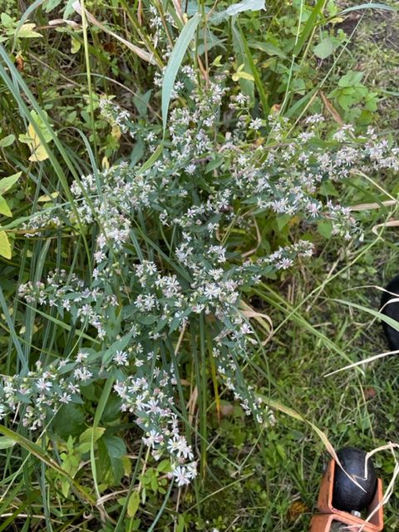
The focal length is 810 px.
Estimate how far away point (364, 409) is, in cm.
93.8
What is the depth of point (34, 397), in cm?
68.1
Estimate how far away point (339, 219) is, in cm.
69.4
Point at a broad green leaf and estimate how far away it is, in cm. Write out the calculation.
Location: (176, 63)
Opposite edges: (164, 130), (196, 13)
Span in the image = sqrt((196 - 164)^2 + (130 - 13)^2) = 121 px
Actual span ≈ 9.5 cm
Depth = focal length * actual span / span in the image = 810 * 9.5 / 121 = 63.6 cm
